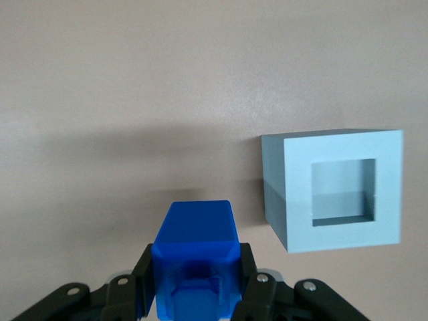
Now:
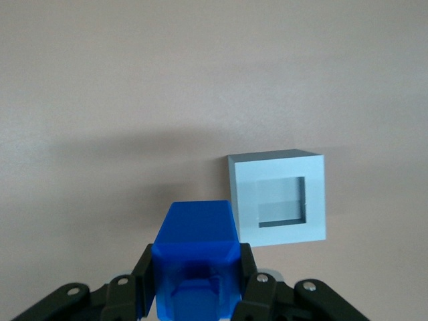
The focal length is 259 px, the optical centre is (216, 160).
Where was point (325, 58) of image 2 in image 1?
[386, 12]
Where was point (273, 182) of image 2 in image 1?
[330, 167]
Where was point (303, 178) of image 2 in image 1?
[373, 160]
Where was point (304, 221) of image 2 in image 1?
[371, 219]
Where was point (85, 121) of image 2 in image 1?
[82, 91]
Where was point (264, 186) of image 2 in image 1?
[319, 171]
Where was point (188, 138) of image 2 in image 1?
[212, 114]
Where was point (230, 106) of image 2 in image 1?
[265, 74]
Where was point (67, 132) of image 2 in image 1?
[61, 104]
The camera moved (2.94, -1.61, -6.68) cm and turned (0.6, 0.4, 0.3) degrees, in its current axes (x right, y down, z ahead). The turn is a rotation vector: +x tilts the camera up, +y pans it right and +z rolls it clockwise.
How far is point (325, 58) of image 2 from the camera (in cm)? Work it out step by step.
Match in image 1: (386, 12)
Lens distortion: small
Without the rotation = (386, 12) rotated by (-0.6, -0.4, -0.3) degrees = (382, 15)
Shift in x = 382 − 325 = 57 px
Pixels from centre = 382 − 216 = 166 px
Depth = (focal length × move right − pixels from centre × move ahead) ÷ shift = (259 × 2.94 − 166 × (-6.68)) ÷ 57 = (761.46 − (-1108.88)) ÷ 57 = 1870.34 ÷ 57 = 32.8 cm
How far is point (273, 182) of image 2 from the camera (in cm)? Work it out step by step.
Match in image 1: (330, 167)
Lens distortion: small
Without the rotation = (330, 167) rotated by (-0.6, -0.4, -0.3) degrees = (328, 169)
Shift in x = 328 − 273 = 55 px
Pixels from centre = 328 − 216 = 112 px
Depth = (focal length × move right − pixels from centre × move ahead) ÷ shift = (259 × 2.94 − 112 × (-6.68)) ÷ 55 = (761.46 − (-748.16)) ÷ 55 = 1509.62 ÷ 55 = 27.4 cm
